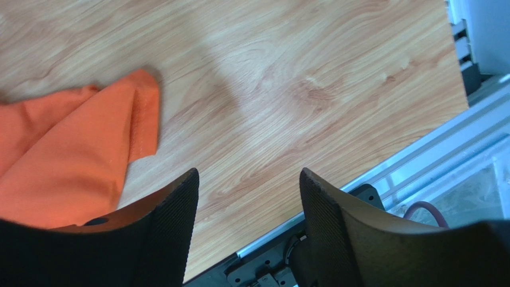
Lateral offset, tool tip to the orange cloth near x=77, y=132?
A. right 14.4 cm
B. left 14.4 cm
B
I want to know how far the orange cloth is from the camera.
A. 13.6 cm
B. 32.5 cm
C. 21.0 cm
C
